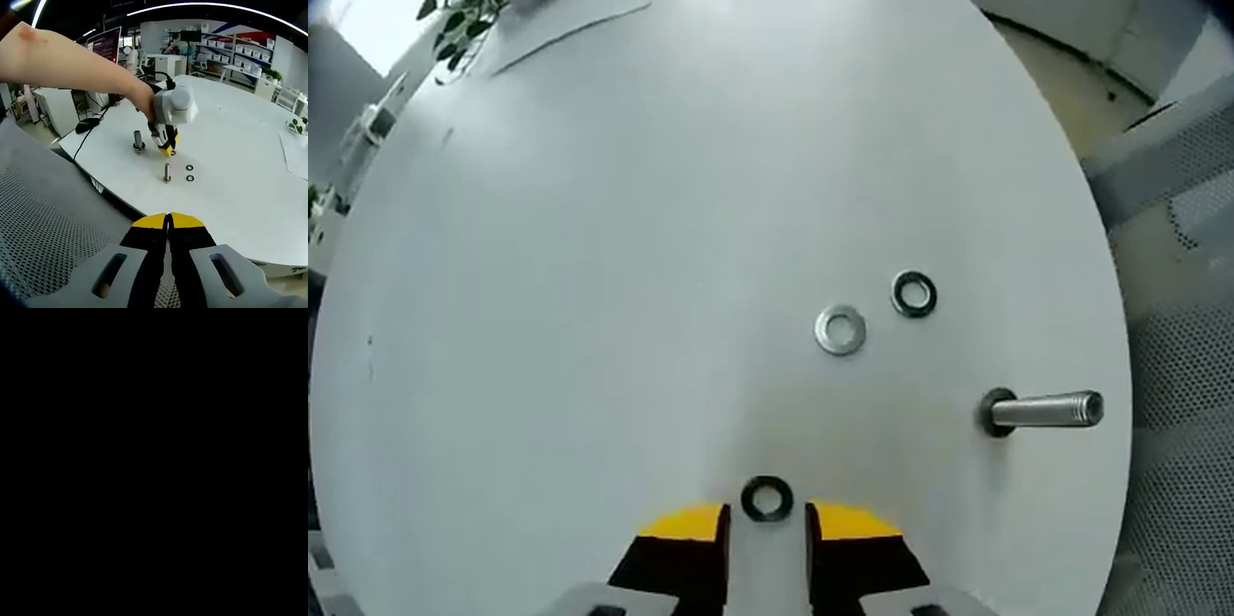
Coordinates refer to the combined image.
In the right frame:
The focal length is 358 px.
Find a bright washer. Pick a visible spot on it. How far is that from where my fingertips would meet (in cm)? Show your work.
Where the fingertips would meet: pixel (753, 483), depth ≈ 12.4 cm
Bright washer: pixel (839, 331), depth ≈ 13.4 cm
Forward = object depth - fingertip depth = 13.4 - 12.4 = 1.0 cm
Right of the fingertips ≈ 3.3 cm
Down from the fingertips ≈ -5.6 cm
Total distance = sqrt(forward^2 + right^2 + down^2) = sqrt(1.0^2 + 3.3^2 + (-5.6)^2) = 6.6 cm
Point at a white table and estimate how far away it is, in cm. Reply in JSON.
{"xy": [574, 274], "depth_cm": 15.6}
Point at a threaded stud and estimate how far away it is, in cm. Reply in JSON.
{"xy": [1040, 411], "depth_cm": 8.1}
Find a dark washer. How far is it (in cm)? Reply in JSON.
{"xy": [768, 498], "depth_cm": 12.5}
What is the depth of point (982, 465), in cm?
11.6
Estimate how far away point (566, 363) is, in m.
0.148
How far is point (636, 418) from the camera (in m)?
0.138
